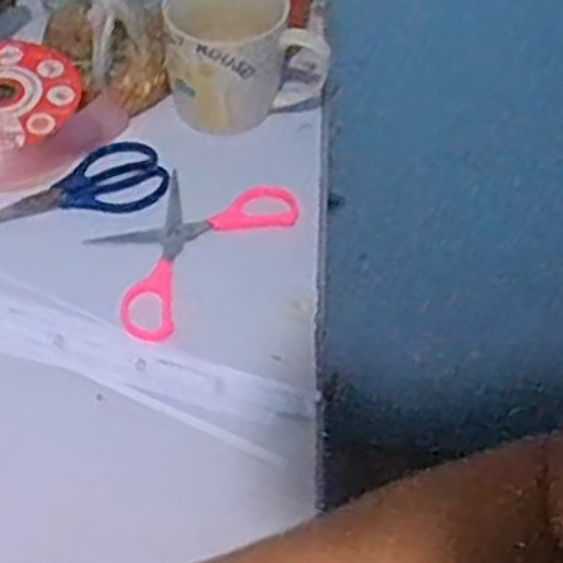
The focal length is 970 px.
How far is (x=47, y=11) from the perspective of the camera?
766 mm

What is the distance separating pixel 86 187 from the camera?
26.11 inches

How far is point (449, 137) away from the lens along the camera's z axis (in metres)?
0.817

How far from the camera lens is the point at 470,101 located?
0.787 m

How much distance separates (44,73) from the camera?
2.231ft

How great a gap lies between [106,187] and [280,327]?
161mm

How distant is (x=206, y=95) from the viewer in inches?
26.44

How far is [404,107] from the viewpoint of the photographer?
32.31 inches

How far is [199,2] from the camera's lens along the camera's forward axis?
0.668 metres

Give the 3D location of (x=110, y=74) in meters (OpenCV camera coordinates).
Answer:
(-0.123, -0.149, 0.692)

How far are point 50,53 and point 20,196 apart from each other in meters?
0.111

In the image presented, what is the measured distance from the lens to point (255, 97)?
677 millimetres

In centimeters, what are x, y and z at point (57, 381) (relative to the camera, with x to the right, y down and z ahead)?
(-13.5, 6.0, 57.2)

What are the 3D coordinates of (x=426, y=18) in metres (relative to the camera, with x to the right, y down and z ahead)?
(0.105, -0.195, 0.758)

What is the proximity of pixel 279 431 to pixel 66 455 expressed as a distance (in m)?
0.125
